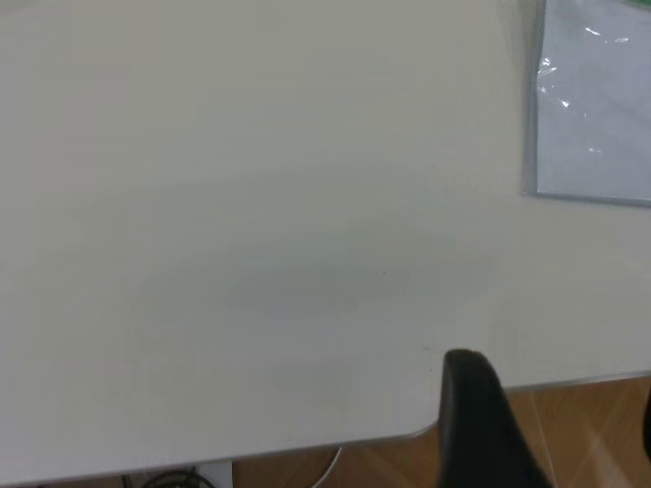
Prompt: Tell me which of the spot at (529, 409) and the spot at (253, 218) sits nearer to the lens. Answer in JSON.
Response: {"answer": "spot at (253, 218)"}

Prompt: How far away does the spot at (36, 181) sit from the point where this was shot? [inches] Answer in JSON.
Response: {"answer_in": 21.0}

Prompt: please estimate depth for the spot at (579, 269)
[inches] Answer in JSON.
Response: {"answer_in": 19.8}

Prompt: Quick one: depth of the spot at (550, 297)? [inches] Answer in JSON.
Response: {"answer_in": 19.5}

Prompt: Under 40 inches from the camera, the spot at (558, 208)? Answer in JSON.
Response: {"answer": true}

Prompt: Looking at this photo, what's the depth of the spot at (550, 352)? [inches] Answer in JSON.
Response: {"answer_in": 18.8}

